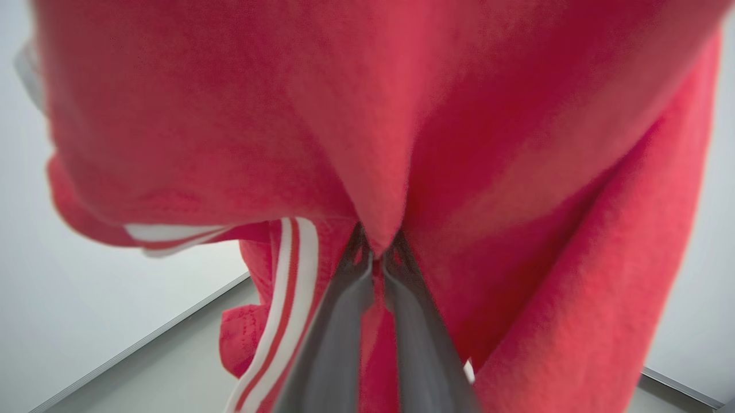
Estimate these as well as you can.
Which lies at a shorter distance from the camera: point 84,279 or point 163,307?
point 84,279
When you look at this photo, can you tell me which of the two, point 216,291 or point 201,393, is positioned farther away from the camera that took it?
point 216,291
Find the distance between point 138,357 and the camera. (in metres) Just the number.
0.561
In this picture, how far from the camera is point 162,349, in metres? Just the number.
0.582
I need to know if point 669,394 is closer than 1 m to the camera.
Yes.
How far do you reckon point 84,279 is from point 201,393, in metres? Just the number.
0.287
